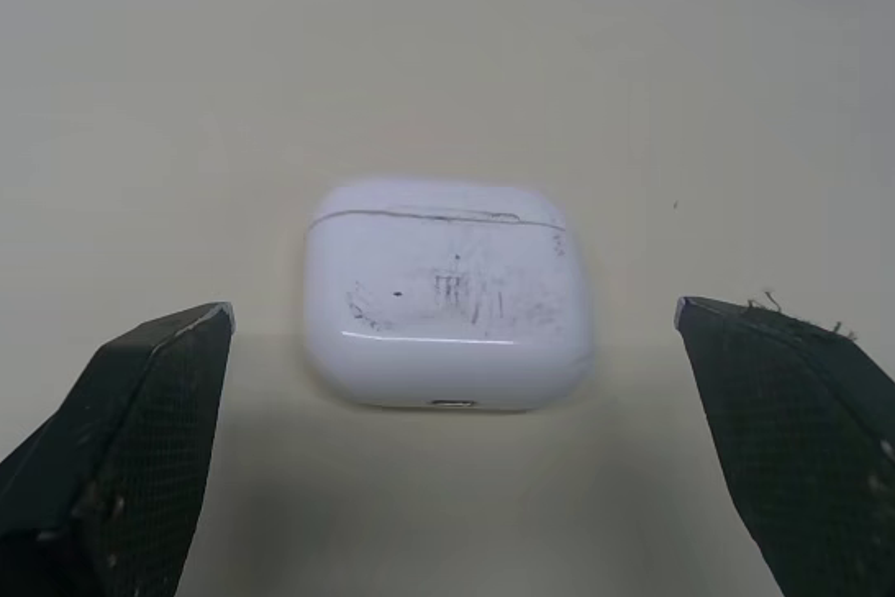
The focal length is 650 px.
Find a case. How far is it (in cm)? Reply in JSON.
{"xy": [449, 292], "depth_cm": 10.4}
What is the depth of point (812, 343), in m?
0.074
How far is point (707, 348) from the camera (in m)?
0.092
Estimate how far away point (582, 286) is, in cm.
11.1
